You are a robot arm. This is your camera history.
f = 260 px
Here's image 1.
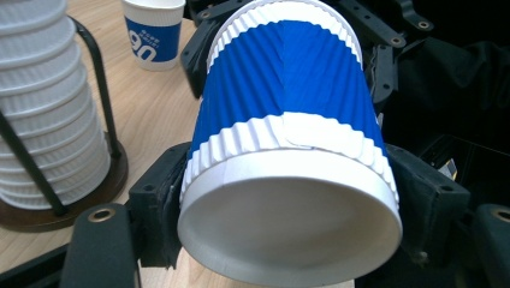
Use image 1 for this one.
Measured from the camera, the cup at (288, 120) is 5.8cm away.
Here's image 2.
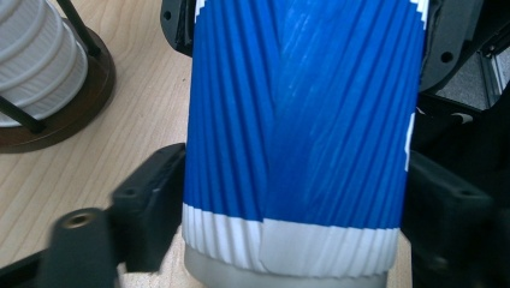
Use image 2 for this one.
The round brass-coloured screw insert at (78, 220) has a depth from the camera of 6.1cm.
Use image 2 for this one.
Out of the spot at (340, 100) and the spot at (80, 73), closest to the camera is the spot at (340, 100).
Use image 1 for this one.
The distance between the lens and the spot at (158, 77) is 36.2cm.
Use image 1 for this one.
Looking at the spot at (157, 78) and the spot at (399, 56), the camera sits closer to the spot at (399, 56).
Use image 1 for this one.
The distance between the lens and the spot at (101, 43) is 38.9cm.
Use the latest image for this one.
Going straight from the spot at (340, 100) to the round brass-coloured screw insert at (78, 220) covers 6.5cm.
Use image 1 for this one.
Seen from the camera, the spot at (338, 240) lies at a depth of 7.2cm.
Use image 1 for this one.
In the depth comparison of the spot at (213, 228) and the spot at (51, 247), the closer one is the spot at (213, 228).
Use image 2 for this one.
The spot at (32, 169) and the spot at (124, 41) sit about 11.2cm from each other.
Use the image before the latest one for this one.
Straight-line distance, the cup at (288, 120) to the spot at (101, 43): 43.2cm.
